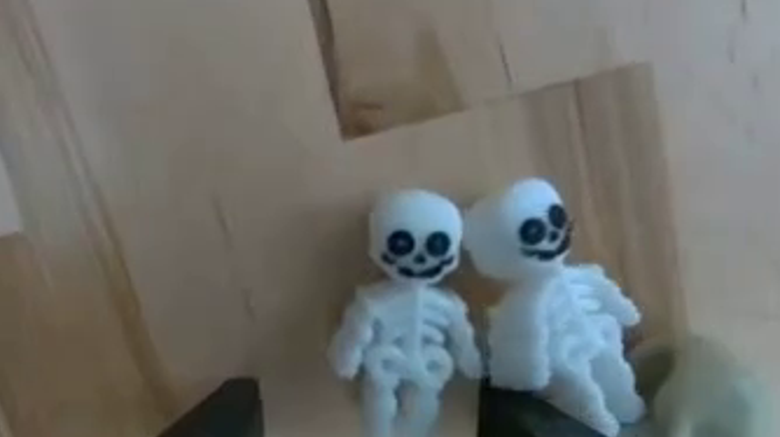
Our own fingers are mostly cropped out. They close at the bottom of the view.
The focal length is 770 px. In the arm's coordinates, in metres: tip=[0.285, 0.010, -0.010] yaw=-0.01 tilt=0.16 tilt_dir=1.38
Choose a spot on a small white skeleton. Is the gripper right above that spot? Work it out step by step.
Small white skeleton: at (402, 340)
Going straight down, the gripper lands at: (388, 424)
Gap right in the image ≈ 0.001 m
Gap up in the image ≈ 0.014 m
Image right, in the arm's axes = (cos(yaw), sin(yaw)) = (cos(-0.01), sin(-0.01)) = (1.000, -0.010)
Image up, in the arm's axes = (-sin(yaw), cos(yaw)) = (0.010, 1.000)
Move = gap right × image right + gap up × image up = 0.001 × (1.000, -0.010) + 0.014 × (0.010, 1.000) = (0.001, 0.014) m
Target = tip + move = (0.285, 0.010) + (0.001, 0.014) = (0.286, 0.024) m
Distance to move = √(0.001² + 0.014²) = 0.014 m
Lined up (within 0.02 m)? 0.014 < 0.02, so yes
